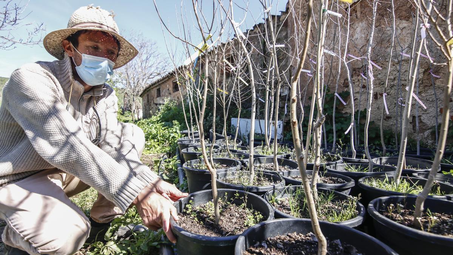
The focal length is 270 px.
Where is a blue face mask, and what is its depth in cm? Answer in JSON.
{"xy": [94, 69], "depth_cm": 92.8}
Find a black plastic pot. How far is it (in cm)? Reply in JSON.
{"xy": [306, 228], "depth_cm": 67.3}
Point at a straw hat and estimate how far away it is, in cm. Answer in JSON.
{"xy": [90, 23], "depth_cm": 90.1}
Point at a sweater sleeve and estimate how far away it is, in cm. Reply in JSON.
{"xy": [65, 137], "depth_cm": 75.4}
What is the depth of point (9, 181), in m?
0.788
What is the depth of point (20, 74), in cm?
78.8
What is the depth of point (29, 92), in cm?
77.1
